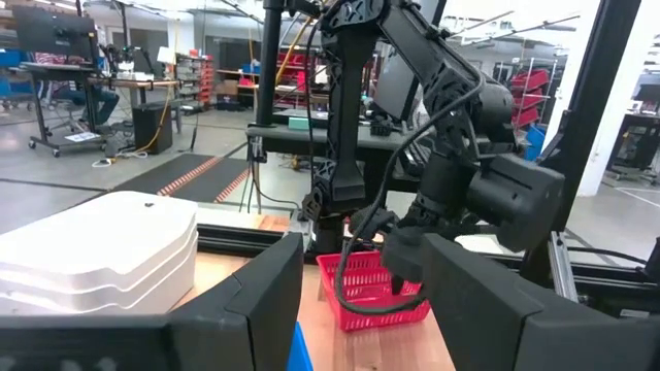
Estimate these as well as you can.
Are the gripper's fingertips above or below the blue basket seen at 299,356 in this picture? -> above
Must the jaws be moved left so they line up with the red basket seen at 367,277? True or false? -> false
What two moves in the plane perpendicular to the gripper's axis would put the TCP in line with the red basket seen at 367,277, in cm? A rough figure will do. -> right: 4 centimeters; down: 25 centimeters
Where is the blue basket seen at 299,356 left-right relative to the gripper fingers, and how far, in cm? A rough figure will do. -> left: 4 centimeters
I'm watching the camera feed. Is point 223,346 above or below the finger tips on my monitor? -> below
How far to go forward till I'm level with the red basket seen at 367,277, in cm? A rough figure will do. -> 35 centimeters
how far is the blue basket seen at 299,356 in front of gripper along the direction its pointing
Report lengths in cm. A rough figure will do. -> 14 centimeters
